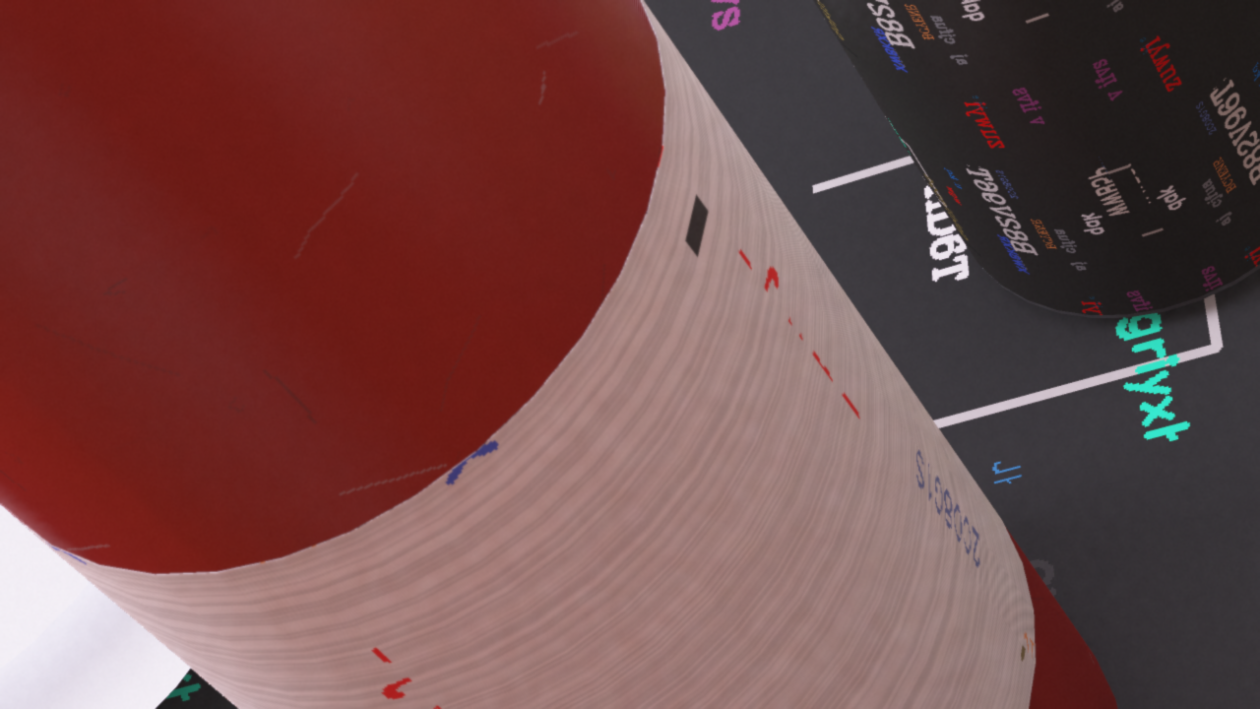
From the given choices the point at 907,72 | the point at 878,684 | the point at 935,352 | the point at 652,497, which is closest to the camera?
the point at 652,497

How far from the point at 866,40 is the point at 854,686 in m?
0.11

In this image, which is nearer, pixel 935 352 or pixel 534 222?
pixel 534 222

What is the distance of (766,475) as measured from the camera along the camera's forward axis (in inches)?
12.91

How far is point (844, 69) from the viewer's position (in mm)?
520

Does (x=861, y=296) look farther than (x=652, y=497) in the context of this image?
Yes

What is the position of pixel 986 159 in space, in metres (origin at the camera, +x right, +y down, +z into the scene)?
(0.051, -0.028, 0.434)

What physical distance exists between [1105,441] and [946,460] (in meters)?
0.08

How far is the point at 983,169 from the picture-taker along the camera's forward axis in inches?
17.19

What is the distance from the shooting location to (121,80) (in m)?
0.25

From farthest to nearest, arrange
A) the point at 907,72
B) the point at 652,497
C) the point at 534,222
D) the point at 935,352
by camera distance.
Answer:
the point at 935,352, the point at 907,72, the point at 652,497, the point at 534,222

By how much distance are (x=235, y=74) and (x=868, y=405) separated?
4.57 inches

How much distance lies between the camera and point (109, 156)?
0.26 metres

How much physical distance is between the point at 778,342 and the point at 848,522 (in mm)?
27

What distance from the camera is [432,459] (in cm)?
29.4

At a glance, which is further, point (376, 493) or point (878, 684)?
point (878, 684)

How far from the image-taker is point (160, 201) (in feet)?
0.85

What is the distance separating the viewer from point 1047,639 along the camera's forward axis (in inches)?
15.73

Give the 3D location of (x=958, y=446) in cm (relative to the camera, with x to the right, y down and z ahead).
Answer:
(5.1, 1.4, 46.6)

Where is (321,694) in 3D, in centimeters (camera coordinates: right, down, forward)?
(-3.3, 3.7, 32.4)

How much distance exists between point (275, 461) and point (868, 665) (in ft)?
0.31

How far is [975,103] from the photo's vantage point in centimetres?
42.2

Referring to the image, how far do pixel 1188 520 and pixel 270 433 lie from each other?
0.20 meters
